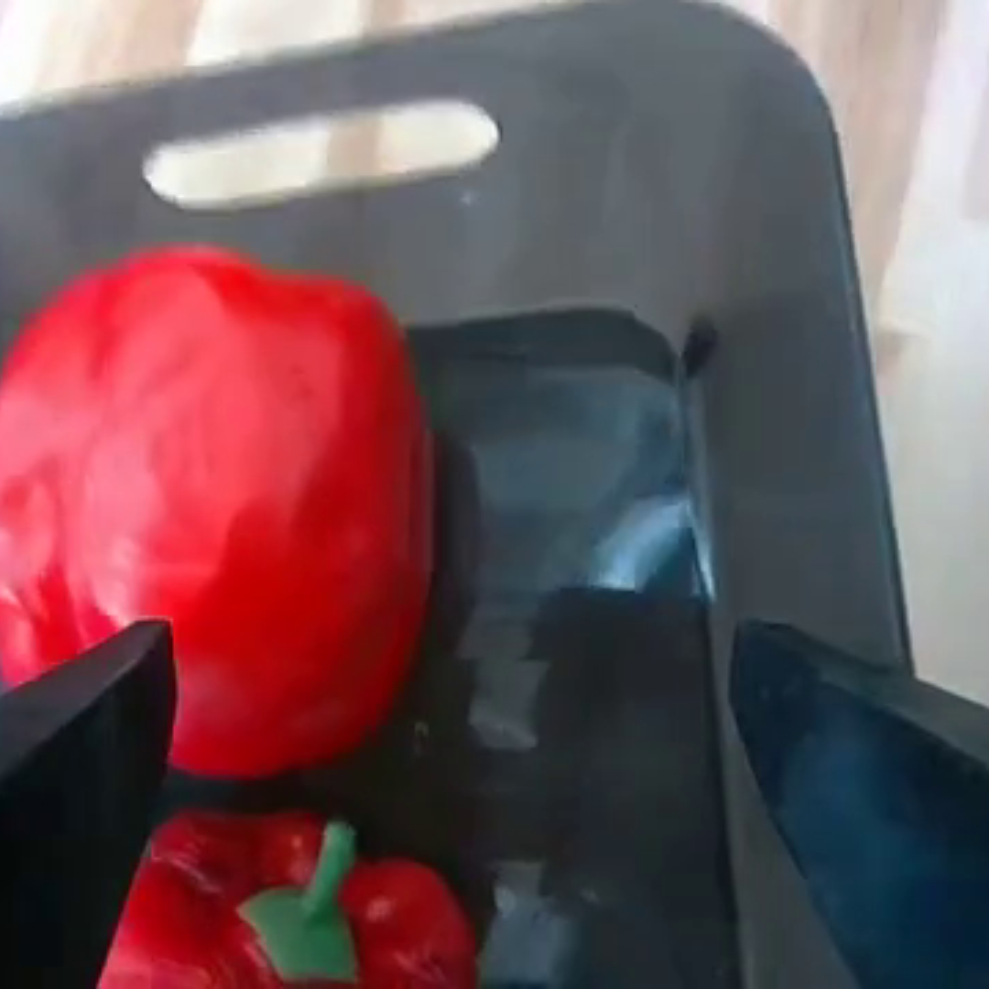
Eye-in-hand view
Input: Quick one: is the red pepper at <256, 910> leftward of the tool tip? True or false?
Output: True.
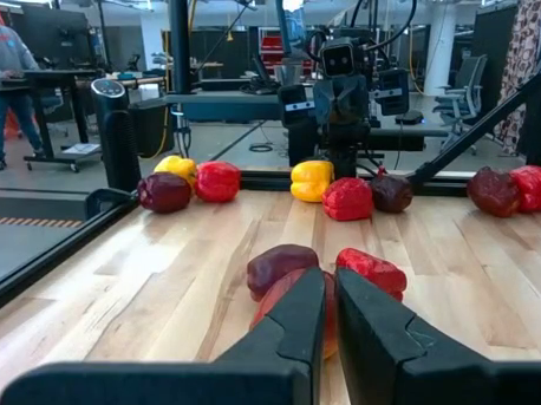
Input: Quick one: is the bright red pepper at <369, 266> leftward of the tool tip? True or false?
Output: False.
